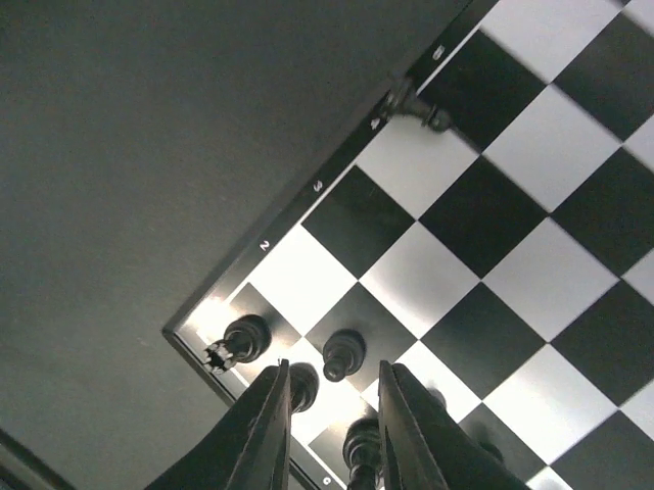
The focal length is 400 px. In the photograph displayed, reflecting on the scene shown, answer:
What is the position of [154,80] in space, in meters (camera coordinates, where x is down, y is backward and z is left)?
(-0.077, -0.184, 0.078)

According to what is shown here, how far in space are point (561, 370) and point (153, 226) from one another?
0.178 meters

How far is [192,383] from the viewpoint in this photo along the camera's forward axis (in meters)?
0.187

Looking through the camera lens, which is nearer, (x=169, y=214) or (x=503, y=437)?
(x=503, y=437)

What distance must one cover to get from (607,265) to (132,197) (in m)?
0.197

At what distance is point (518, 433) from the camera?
0.143 m

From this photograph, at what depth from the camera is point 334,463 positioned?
0.158 meters

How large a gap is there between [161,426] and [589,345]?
0.186 m

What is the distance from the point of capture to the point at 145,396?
0.631ft

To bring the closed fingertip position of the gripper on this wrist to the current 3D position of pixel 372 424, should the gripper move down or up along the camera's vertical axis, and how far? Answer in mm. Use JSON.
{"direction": "down", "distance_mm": 35}

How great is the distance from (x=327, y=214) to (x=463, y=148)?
0.055 m

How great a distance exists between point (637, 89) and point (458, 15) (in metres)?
0.064

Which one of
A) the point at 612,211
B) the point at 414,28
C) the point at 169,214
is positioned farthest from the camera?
the point at 169,214

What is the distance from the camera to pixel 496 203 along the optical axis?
141mm

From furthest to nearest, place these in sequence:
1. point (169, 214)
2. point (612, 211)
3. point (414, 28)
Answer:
1. point (169, 214)
2. point (414, 28)
3. point (612, 211)

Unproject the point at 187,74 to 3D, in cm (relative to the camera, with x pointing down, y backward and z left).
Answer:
(-7.8, -18.0, 6.1)

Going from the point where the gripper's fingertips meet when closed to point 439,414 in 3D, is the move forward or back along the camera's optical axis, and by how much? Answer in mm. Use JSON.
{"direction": "back", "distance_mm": 30}

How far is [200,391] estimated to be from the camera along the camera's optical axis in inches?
7.32

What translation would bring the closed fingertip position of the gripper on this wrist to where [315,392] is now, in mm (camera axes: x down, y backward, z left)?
(24, -61, 6)

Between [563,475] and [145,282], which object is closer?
[563,475]

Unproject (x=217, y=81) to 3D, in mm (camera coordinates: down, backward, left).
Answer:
(-74, -177, 47)

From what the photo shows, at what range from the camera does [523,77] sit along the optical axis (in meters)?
0.138

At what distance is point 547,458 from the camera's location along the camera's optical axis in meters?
0.141

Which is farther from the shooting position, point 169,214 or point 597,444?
point 169,214

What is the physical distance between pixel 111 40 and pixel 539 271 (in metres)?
0.211

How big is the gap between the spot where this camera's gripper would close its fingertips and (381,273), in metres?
0.063

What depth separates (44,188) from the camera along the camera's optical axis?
0.199 metres
